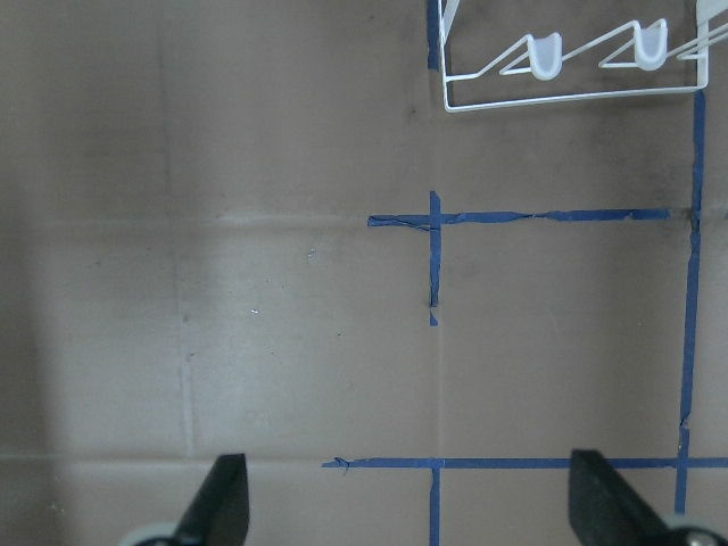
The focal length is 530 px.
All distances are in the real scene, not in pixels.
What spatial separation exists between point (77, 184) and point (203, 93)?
5.94 inches

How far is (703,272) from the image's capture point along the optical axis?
489mm

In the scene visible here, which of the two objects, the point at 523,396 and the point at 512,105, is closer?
the point at 512,105

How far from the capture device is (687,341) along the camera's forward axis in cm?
49.7

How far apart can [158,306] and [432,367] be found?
275 mm

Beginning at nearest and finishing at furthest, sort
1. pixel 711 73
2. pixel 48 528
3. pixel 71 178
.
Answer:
pixel 711 73
pixel 71 178
pixel 48 528

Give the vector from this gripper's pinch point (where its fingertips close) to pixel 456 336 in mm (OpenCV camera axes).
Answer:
(75, 3, 348)

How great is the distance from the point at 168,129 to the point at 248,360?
0.765 ft

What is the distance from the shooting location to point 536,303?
500mm

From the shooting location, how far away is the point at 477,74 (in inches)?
18.72

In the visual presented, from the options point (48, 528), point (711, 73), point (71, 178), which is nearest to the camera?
point (711, 73)

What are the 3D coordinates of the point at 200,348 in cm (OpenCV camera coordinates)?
(-16.3, 7.5, 52.2)

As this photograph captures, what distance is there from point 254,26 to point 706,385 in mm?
541

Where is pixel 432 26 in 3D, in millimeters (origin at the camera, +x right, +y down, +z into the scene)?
(60, -222, 477)

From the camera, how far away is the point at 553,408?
511 mm

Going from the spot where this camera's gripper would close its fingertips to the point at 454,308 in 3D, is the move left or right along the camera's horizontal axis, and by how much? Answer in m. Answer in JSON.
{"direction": "right", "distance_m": 0.072}

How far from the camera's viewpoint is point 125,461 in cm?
54.0

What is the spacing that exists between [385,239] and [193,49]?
0.818 ft

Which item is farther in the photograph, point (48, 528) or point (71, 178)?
point (48, 528)

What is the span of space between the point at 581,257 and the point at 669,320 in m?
0.102

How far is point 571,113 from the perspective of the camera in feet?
1.572

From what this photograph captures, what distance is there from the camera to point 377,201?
49.7 cm

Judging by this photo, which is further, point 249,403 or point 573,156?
point 249,403

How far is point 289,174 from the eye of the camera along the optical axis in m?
0.498

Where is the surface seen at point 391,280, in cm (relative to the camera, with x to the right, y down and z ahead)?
(2.4, 0.7, 50.5)

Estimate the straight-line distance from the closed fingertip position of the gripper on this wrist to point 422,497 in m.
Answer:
0.407

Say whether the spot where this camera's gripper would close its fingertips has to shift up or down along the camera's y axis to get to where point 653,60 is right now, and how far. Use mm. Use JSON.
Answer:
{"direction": "up", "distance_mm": 187}
